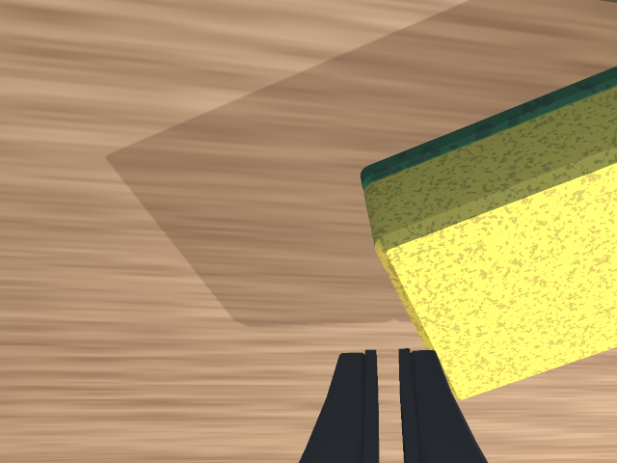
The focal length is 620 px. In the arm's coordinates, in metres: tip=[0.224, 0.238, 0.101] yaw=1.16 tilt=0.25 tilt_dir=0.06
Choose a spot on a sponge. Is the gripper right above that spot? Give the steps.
Sponge: at (591, 211)
Where the gripper would land: (361, 226)
Gap right in the image ≈ 0.042 m
Gap up in the image ≈ 0.019 m
Image right, in the arm's axes = (cos(yaw), sin(yaw)) = (cos(1.16), sin(1.16)) = (0.399, 0.917)
Image up, in the arm's axes = (-sin(yaw), cos(yaw)) = (-0.917, 0.399)
Move = gap right × image right + gap up × image up = 0.042 × (0.399, 0.917) + 0.019 × (-0.917, 0.399) = (-0.001, 0.046) m
New position = tip + move = (0.224, 0.238) + (-0.001, 0.046) = (0.223, 0.284) m
Distance to move = √((-0.001)² + 0.046²) = 0.046 m
Lined up (within 0.02 m)? 0.046 ≥ 0.02, so no
